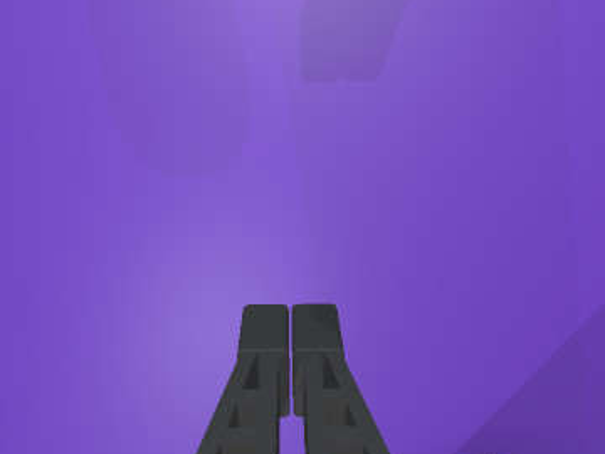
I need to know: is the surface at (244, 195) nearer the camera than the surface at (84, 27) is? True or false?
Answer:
False.
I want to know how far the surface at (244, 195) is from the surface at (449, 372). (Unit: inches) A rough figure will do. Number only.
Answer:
4
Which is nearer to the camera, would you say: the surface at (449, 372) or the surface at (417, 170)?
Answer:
surface at (417, 170)
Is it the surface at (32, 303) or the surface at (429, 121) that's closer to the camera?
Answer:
surface at (429, 121)
